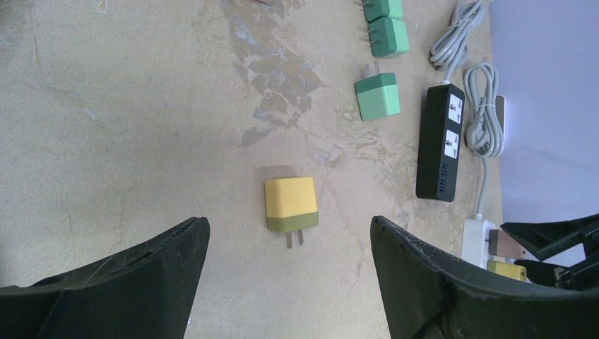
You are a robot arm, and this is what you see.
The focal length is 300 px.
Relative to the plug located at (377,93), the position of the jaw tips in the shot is lower.
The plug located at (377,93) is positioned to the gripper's right.
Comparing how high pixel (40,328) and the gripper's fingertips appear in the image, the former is lower.
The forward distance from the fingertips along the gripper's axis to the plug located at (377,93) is 0.200 meters.
